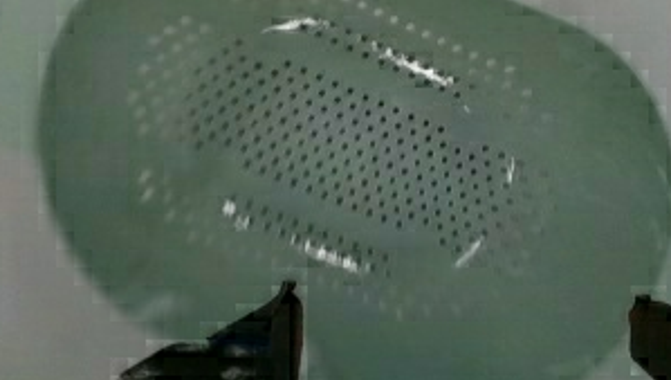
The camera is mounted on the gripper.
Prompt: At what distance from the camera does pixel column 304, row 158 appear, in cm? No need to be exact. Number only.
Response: 29

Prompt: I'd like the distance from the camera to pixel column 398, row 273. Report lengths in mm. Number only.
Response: 295

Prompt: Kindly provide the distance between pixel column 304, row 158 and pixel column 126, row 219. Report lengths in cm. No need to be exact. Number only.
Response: 8

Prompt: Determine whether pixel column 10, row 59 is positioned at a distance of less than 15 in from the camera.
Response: Yep

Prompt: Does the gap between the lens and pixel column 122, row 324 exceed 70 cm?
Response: Nope

